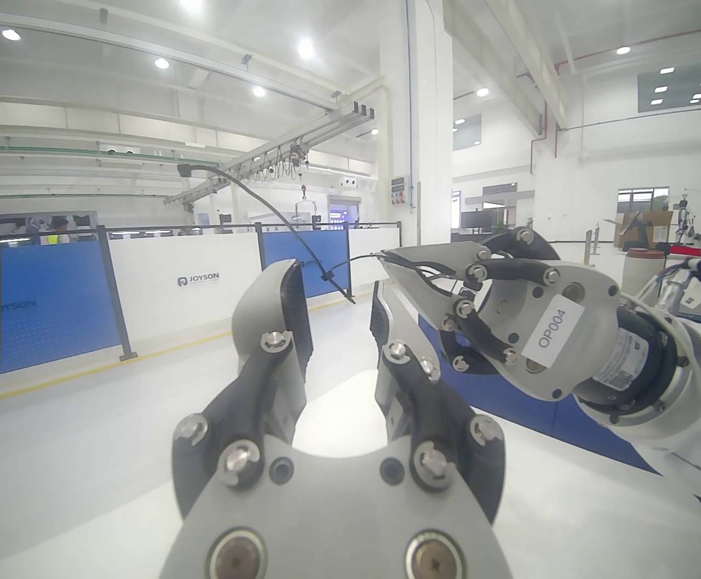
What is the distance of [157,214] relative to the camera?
488.7 cm

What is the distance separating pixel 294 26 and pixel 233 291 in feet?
13.679

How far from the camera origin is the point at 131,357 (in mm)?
2394

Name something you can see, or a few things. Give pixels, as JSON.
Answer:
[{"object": "thin black plastic zip tie", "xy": [285, 226]}]

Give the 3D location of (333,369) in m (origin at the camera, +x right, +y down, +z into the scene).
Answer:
(-0.052, 0.630, 2.051)

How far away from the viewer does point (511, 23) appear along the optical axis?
3895 millimetres

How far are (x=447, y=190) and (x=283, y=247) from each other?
316.7 cm

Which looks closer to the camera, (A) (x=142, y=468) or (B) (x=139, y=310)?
(A) (x=142, y=468)

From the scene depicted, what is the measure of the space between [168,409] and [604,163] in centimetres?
851.6

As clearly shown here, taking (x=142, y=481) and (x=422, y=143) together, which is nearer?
(x=142, y=481)

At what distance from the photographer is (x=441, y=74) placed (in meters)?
4.042

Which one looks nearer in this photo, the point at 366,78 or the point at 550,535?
the point at 550,535

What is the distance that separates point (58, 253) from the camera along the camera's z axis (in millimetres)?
1942

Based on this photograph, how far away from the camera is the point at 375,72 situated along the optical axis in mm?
4589

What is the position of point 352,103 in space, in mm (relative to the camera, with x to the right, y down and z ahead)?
(199, -2983, 4131)

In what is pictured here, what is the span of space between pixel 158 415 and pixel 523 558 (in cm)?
198.1

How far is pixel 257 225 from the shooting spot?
3.068 meters

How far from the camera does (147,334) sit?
98.59 inches
